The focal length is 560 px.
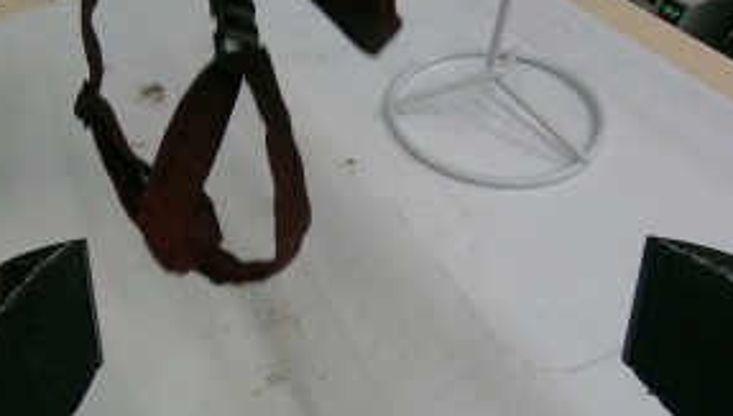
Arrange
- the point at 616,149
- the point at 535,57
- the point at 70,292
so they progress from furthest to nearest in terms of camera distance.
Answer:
the point at 535,57, the point at 616,149, the point at 70,292

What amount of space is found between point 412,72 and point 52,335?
35.6cm

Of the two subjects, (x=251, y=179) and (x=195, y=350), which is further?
(x=251, y=179)

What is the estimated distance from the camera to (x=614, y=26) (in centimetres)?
44.9

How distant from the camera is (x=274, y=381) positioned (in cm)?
24.3

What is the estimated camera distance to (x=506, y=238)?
304 millimetres

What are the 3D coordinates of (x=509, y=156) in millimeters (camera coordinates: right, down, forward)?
(84, -30, 348)

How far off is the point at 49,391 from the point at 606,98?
1.275 ft

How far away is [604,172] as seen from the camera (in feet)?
1.122

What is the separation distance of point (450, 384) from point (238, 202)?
0.153 m

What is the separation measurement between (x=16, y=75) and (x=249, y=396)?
0.325 metres

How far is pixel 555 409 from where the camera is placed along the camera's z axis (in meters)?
0.242

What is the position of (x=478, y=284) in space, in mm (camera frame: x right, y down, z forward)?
(55, 39, 284)

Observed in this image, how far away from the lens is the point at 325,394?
0.240 m

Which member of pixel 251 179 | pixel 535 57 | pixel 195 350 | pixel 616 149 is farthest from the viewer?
pixel 535 57

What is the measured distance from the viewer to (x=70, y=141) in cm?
34.8

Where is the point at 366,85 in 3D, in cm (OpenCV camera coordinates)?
(-0.1, -8.5, 39.4)

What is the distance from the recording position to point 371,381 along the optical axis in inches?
9.67

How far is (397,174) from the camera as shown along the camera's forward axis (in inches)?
13.18

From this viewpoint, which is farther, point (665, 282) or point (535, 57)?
point (535, 57)

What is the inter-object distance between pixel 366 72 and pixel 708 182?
0.220 meters

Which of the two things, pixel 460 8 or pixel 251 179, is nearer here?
pixel 251 179

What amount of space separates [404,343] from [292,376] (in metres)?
0.054
